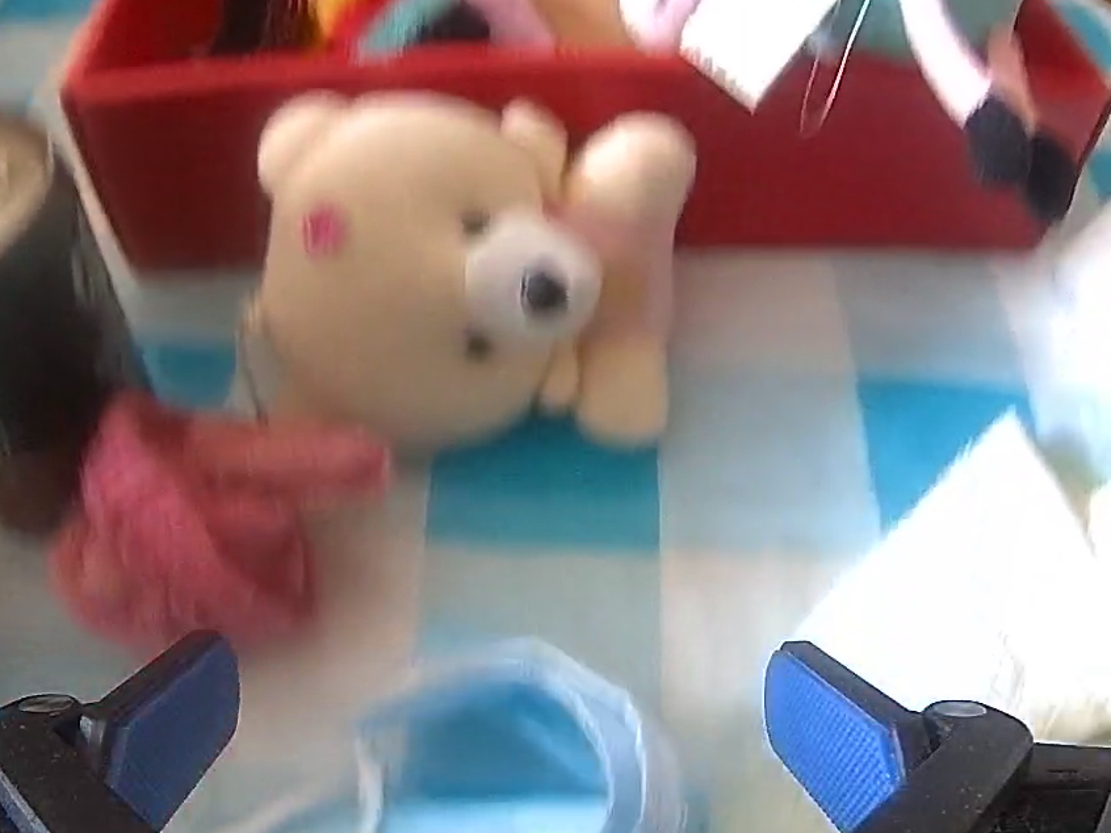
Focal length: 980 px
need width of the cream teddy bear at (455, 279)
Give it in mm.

95 mm.

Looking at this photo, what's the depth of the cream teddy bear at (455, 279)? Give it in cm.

20.3 cm.

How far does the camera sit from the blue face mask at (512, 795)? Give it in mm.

192 mm.

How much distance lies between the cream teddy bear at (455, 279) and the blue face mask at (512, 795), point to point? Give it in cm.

10.7 cm.

